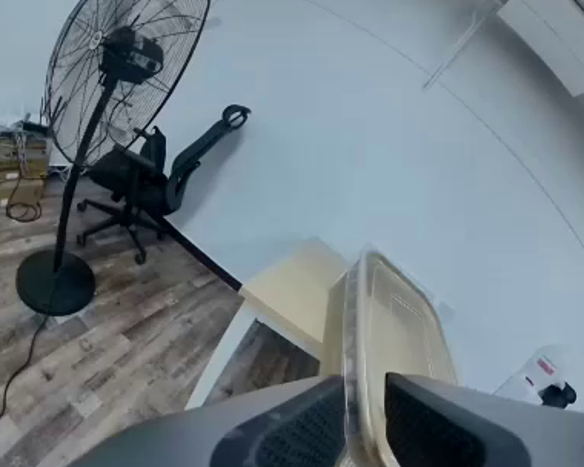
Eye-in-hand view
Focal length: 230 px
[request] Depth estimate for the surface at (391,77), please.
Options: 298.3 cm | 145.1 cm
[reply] 145.1 cm
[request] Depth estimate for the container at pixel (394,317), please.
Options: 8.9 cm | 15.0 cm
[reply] 15.0 cm
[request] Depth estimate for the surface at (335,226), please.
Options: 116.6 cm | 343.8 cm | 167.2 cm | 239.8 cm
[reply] 167.2 cm
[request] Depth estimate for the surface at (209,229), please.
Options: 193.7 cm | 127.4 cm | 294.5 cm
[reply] 193.7 cm
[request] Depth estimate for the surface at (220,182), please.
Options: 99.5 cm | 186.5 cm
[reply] 186.5 cm
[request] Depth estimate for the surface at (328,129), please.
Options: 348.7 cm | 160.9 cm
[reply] 160.9 cm
